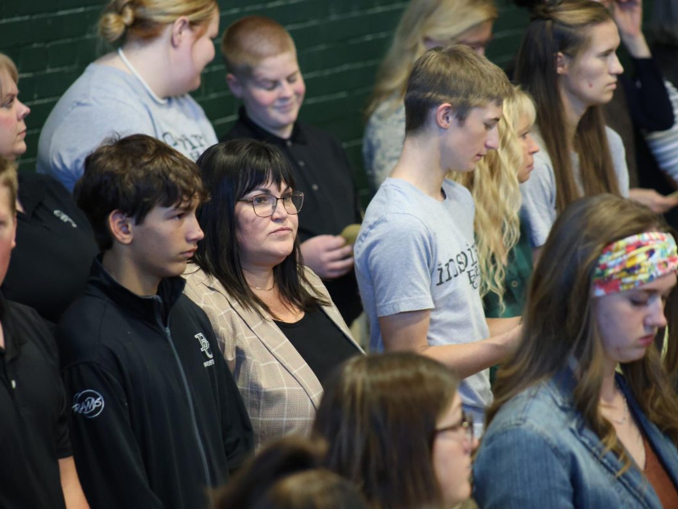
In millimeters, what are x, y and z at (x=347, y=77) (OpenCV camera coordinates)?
(44, -878, 9499)

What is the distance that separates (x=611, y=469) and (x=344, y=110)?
5720 mm

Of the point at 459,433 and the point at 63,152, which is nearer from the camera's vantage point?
the point at 459,433

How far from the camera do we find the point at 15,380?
4.14 m

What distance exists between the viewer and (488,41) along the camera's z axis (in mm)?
8411

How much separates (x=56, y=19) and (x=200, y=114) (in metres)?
0.79

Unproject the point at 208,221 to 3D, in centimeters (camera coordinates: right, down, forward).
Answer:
(-37, -9, 536)

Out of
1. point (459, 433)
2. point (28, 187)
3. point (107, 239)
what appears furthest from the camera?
point (28, 187)

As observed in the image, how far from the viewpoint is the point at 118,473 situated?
14.4 feet

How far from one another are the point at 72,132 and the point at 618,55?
5.04 metres

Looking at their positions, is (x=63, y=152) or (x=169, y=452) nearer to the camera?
(x=169, y=452)

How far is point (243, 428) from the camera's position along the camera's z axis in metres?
4.96

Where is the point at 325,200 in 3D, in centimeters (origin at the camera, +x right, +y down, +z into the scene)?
(-5, -21, 759)

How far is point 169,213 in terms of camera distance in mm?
4789

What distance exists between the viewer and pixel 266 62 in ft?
24.8

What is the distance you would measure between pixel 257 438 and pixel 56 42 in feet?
10.2

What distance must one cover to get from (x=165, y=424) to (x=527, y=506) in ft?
3.52

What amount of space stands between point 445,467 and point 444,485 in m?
0.03

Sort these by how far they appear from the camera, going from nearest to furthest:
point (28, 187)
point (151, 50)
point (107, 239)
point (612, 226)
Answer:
point (612, 226) → point (107, 239) → point (28, 187) → point (151, 50)

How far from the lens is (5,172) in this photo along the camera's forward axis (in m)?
4.27

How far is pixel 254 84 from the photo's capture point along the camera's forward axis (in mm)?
7572

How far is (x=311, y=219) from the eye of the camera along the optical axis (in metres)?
7.39

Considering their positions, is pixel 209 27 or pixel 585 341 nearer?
pixel 585 341
